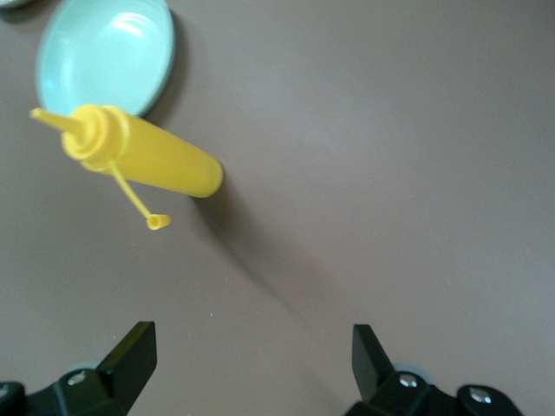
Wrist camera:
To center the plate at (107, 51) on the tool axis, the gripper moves 8.0 in to the left and 8.9 in up.
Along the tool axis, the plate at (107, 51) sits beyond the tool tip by 11.1 in.
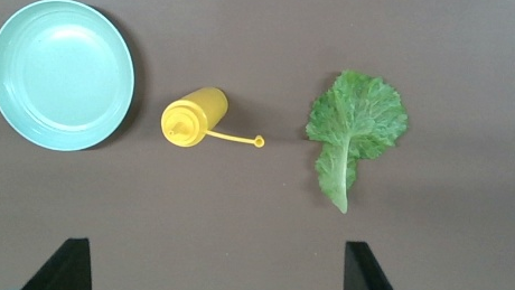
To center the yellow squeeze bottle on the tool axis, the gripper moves 1.7 in to the left and 0.3 in up.
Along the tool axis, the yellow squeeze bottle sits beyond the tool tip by 10.3 in.
